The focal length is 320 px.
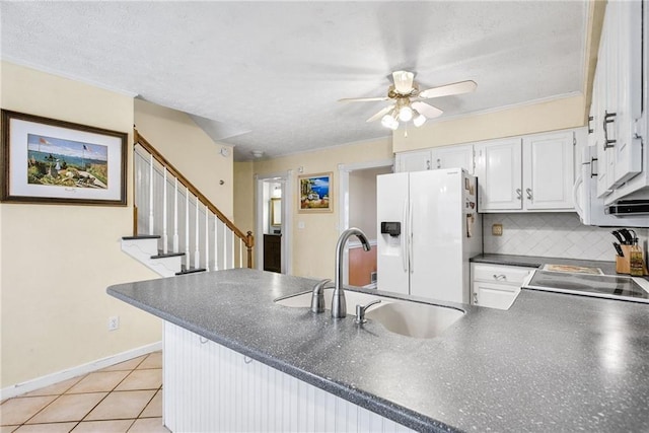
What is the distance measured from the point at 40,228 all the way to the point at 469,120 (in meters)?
3.71

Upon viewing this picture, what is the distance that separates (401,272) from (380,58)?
192cm

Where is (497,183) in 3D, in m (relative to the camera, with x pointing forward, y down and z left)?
(3.09, -0.32, -1.65)

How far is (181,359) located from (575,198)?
2.34 m

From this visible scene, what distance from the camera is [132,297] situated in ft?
4.65

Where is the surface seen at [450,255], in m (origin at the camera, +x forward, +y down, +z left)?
(2.84, 0.34, -1.11)

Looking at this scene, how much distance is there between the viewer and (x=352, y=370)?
761mm

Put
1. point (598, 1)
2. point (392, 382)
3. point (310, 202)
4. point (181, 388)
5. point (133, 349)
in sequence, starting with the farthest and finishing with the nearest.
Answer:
1. point (310, 202)
2. point (133, 349)
3. point (181, 388)
4. point (598, 1)
5. point (392, 382)

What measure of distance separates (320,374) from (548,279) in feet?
6.23

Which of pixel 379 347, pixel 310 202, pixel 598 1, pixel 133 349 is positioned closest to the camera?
pixel 379 347

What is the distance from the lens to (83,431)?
1.85 metres

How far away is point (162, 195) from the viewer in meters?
3.29

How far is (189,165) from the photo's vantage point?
12.9ft

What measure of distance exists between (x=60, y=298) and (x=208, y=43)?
2.10 metres

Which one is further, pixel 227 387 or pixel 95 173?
pixel 95 173

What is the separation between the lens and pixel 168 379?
172 centimetres

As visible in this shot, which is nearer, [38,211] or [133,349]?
[38,211]

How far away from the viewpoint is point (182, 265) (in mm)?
3285

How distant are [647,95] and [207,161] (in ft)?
13.6

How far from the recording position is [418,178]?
3.04m

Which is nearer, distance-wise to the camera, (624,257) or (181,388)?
(181,388)

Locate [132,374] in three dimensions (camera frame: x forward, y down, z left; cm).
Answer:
(249, 122, 148)

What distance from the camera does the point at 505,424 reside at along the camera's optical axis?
1.82 feet
